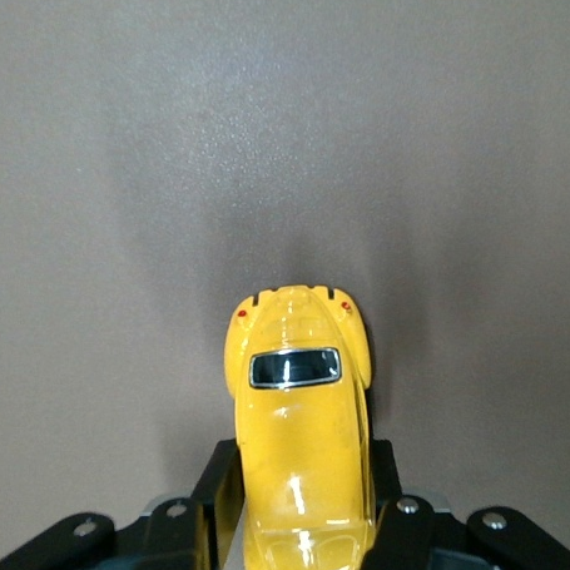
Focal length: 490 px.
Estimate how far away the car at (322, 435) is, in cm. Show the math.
True size ~ 3.9 cm
Opposite edges: (237, 437), (369, 434)
Size in pixels = sqrt((369 - 237)**2 + (437 - 434)**2) = 132 px
Depth = focal length * true size / size in pixels = 490 * 3.9 / 132 = 14.5 cm
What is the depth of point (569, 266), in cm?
16.8
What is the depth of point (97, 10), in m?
0.156
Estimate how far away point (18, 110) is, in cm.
16.0
